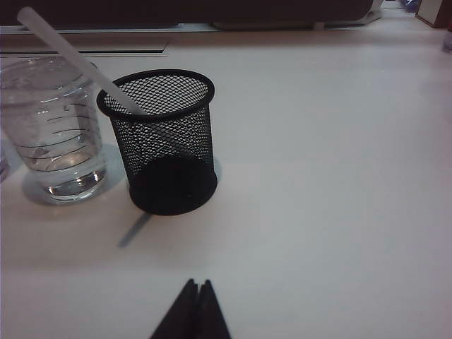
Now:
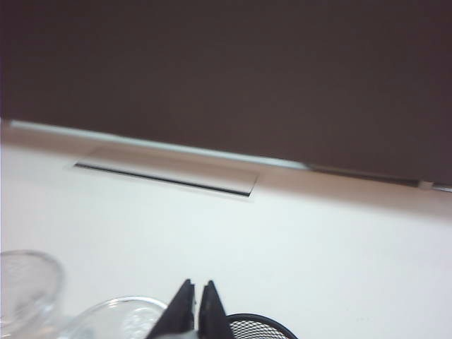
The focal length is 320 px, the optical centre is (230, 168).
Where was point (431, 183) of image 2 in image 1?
[323, 24]
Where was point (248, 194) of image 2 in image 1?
[161, 51]
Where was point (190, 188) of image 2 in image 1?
[104, 54]
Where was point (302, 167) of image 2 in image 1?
[212, 30]
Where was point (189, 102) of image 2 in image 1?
out of view
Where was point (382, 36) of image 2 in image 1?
out of view
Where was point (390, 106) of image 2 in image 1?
out of view
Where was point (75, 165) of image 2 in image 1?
out of view
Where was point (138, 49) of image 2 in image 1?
out of view
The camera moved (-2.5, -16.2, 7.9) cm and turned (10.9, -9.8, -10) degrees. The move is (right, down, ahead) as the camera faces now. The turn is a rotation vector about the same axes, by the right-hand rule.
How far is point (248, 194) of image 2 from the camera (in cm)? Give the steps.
Match in image 1: (161, 51)
Lens distortion: small
Without the rotation = (161, 51) rotated by (-10.9, 9.8, 10) degrees = (233, 113)
Shift in y = 113 − 194 = -81 px
Pixels from centre = 113 − 168 = -55 px
Depth = (focal length × move down − pixels from centre × move ahead) / shift = (320 × (-16.2) − (-55) × 7.9) / (-81) = (-5184 − (-434.5)) / (-81) = -4749.5 / (-81) = 58.6 cm
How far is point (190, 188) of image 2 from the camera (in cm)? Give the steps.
Match in image 1: (104, 54)
Lens distortion: small
Without the rotation = (104, 54) rotated by (-10.9, 9.8, 10) degrees = (183, 109)
Shift in y = 109 − 188 = -79 px
Pixels from centre = 109 − 168 = -59 px
Depth = (focal length × move down − pixels from centre × move ahead) / shift = (320 × (-16.2) − (-59) × 7.9) / (-79) = (-5184 − (-466.1)) / (-79) = -4717.9 / (-79) = 59.7 cm
